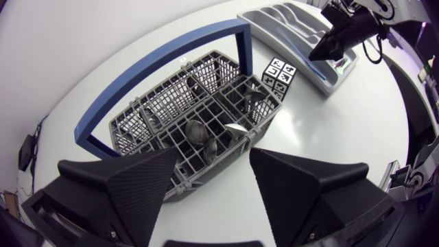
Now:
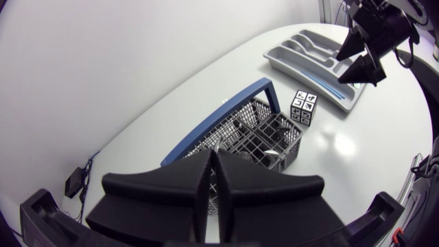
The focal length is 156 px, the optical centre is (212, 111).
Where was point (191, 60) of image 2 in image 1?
[153, 13]
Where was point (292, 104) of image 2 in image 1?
[265, 71]
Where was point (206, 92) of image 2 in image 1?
hidden
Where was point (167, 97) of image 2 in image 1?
[121, 51]
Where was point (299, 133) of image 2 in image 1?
[275, 106]
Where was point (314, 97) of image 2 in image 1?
[293, 69]
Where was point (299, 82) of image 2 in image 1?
[275, 53]
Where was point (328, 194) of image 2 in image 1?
hidden
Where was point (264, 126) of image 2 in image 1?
[228, 90]
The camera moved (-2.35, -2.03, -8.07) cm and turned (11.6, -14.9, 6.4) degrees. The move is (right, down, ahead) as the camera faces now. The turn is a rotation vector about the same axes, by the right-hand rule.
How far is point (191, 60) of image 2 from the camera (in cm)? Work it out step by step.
Match in image 1: (153, 13)
Lens distortion: too large to triangulate
Depth ~ 68.6 cm
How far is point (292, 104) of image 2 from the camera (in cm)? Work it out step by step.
Match in image 1: (265, 71)
Lens distortion: too large to triangulate
Depth ~ 34.5 cm
